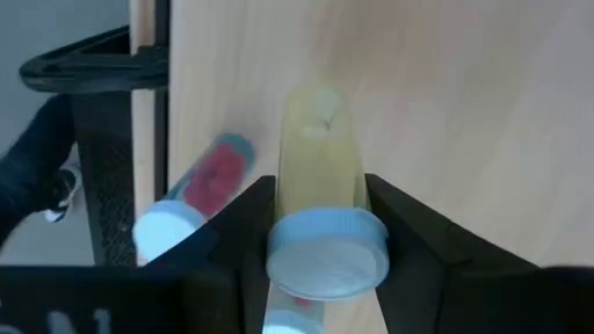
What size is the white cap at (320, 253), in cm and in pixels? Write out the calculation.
Real size: about 2.4 cm
Endpoints: (268, 253), (386, 253)
Size in the image = 386 - 268 = 118 px
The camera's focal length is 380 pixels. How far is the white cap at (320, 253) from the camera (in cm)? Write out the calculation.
Depth = focal length * real size / size in the image = 380 * 2.4 / 118 = 7.7 cm
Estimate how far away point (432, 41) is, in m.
0.137
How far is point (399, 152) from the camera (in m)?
0.158
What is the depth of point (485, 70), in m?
0.137
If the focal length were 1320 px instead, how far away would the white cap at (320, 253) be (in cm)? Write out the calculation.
Depth = focal length * real size / size in the image = 1320 * 2.4 / 118 = 26.8 cm
